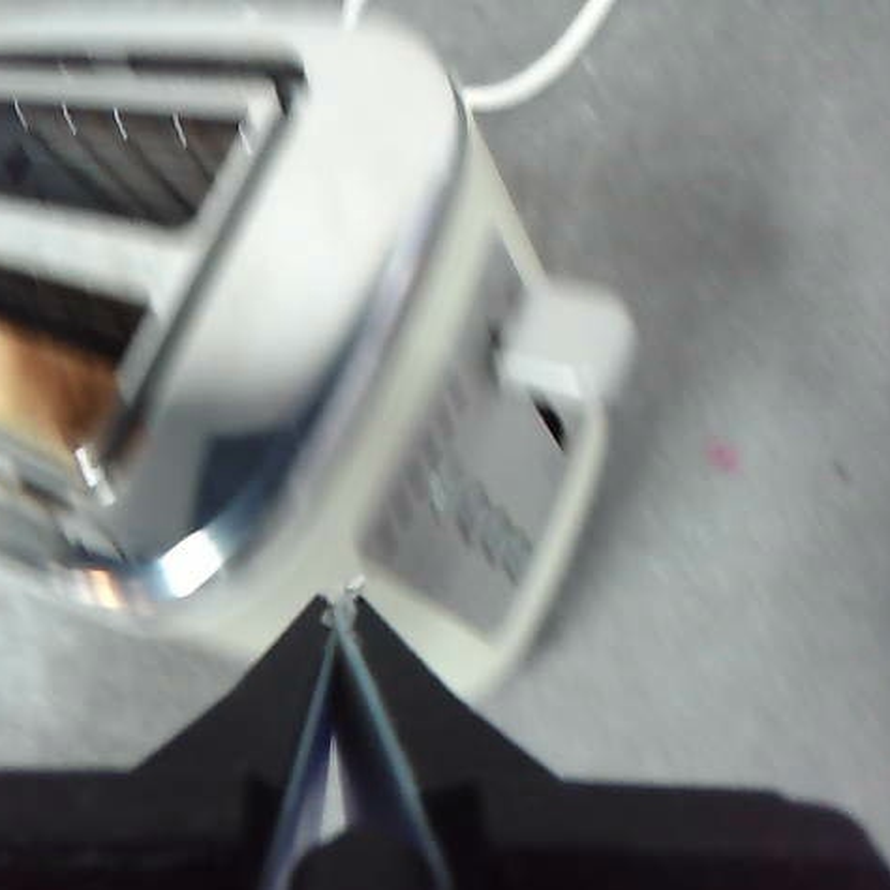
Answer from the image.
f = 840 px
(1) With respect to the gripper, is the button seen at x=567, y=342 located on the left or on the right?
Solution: Right!
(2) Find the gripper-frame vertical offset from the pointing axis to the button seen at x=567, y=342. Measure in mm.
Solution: It's 23 mm up.
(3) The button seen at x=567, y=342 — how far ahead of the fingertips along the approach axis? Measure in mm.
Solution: That'd be 80 mm.
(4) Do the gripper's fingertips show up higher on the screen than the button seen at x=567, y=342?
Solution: No.
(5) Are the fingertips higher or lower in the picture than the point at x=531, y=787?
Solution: The fingertips are higher in the picture.
